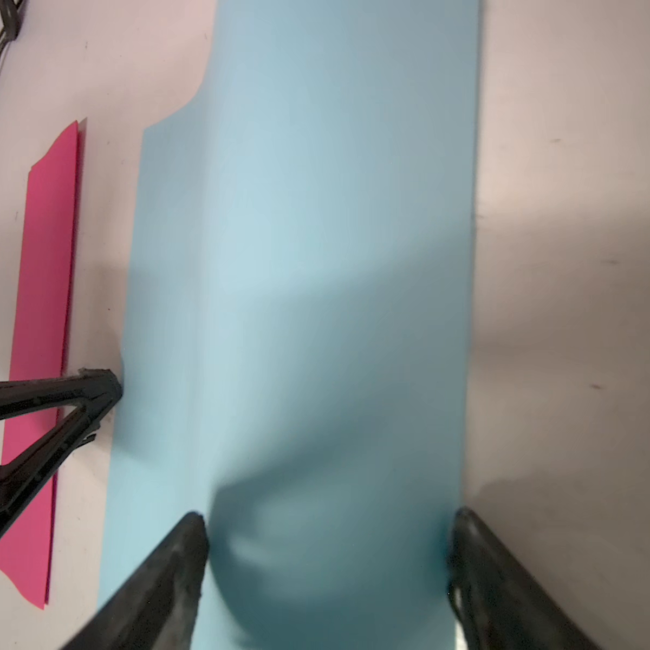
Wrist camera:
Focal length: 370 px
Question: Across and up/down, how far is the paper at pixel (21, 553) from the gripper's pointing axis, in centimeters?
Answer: Left 21.0 cm; down 15.3 cm.

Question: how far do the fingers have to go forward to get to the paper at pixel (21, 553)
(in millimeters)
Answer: 91 mm.

